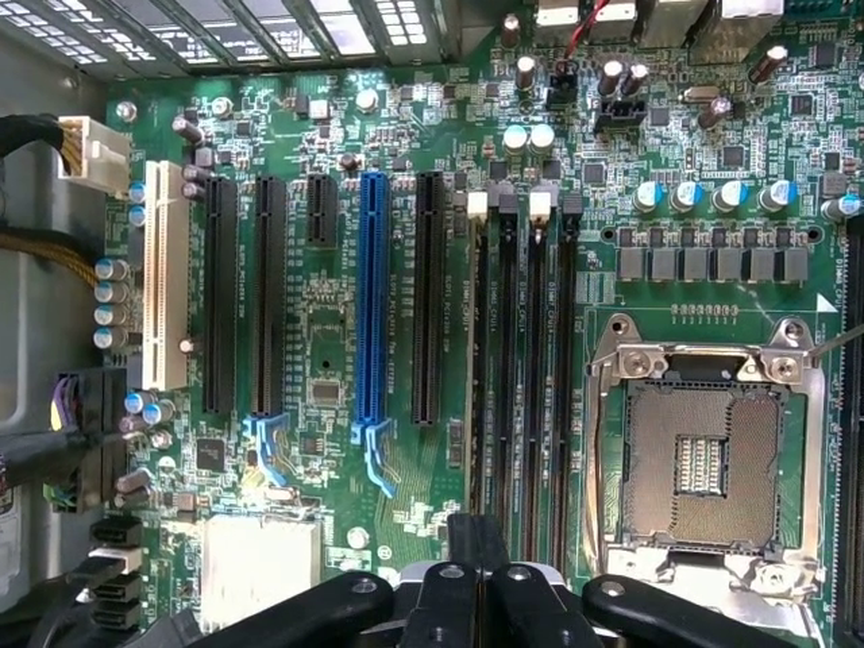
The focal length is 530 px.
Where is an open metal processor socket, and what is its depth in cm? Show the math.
Position in the image: (704, 446)
Edge pixels: (587, 470), (821, 477)
Size in pixels = sqrt((821 - 587)^2 + (477 - 470)^2) = 234 px
Real size: about 7.7 cm
Depth = focal length * real size / size in pixels = 530 * 7.7 / 234 = 17.4 cm
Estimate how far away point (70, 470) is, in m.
0.166
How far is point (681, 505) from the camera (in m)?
0.183
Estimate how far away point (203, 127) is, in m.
0.210
